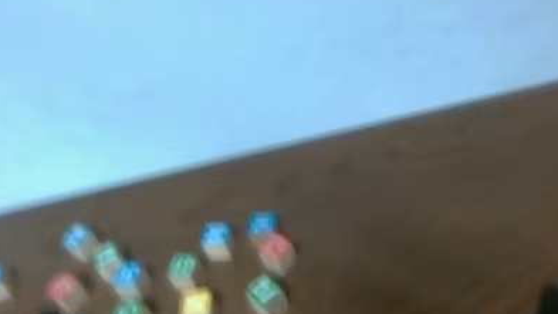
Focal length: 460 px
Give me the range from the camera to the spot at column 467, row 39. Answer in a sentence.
From the viewpoint of this photo, the spot at column 467, row 39 is 26.2 inches away.
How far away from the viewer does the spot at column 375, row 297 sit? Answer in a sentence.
From where the picture was taken, the spot at column 375, row 297 is about 19.4 inches away.
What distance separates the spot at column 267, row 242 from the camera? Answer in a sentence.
The camera sees the spot at column 267, row 242 at a depth of 21.3 inches.
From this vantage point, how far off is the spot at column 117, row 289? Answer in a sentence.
Looking through the camera, the spot at column 117, row 289 is about 21.2 inches away.
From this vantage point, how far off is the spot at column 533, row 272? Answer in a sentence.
The spot at column 533, row 272 lies at roughly 19.0 inches from the camera.
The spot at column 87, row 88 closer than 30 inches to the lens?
yes
